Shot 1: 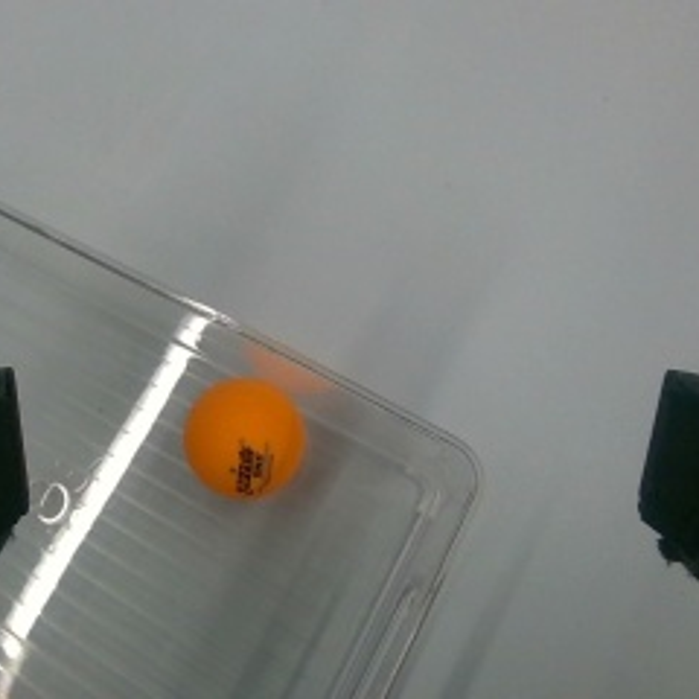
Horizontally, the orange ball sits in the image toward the left.
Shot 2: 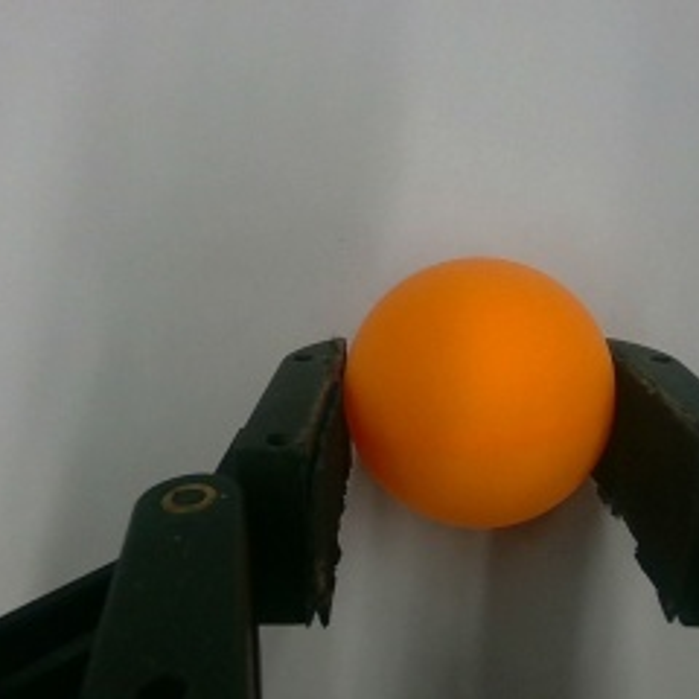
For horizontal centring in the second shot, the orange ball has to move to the left.
